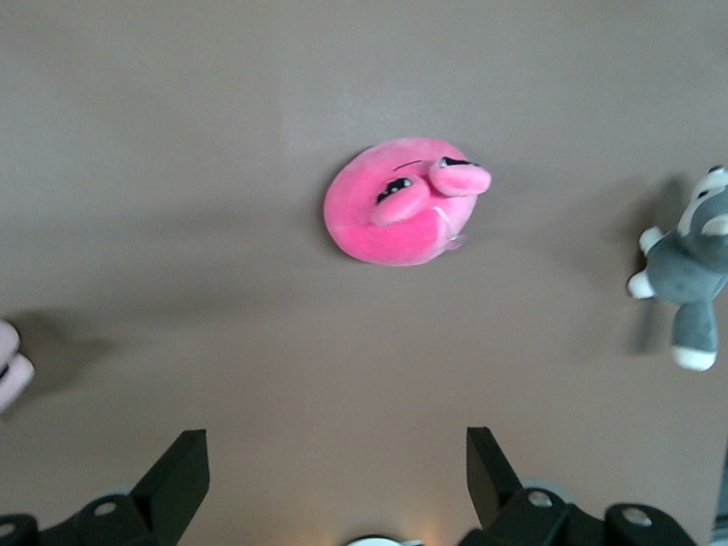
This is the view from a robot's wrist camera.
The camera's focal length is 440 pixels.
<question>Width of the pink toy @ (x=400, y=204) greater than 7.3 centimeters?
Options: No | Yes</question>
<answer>Yes</answer>
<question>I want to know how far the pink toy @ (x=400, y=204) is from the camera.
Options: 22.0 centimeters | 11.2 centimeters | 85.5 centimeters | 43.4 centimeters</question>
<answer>43.4 centimeters</answer>
